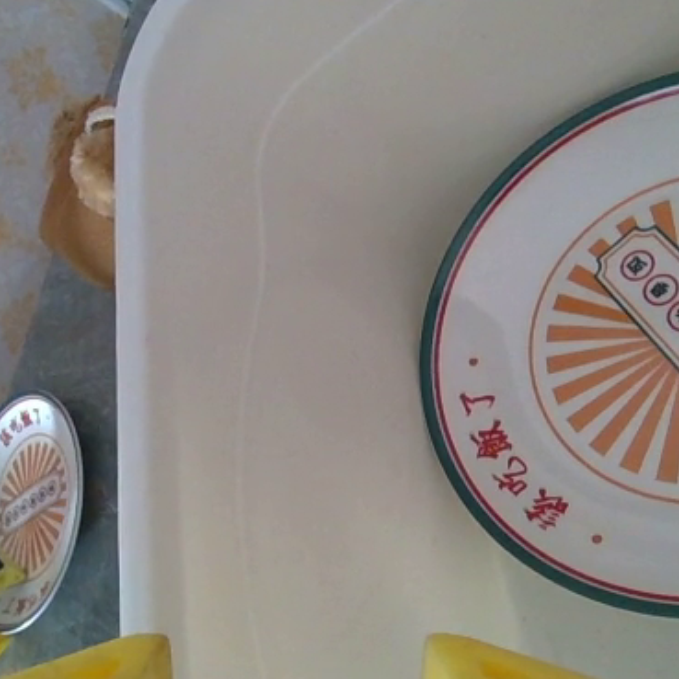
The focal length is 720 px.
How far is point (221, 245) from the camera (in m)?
0.224
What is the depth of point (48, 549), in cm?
51.5
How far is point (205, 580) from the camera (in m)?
0.181
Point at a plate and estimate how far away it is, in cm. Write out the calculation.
Position in the image: (650, 346)
Endpoints: (649, 81), (649, 611)
Span in the image = 611 - 81 = 530 px
Real span ~ 17.6 cm
Depth = focal length * real span / span in the image = 720 * 17.6 / 530 = 23.9 cm
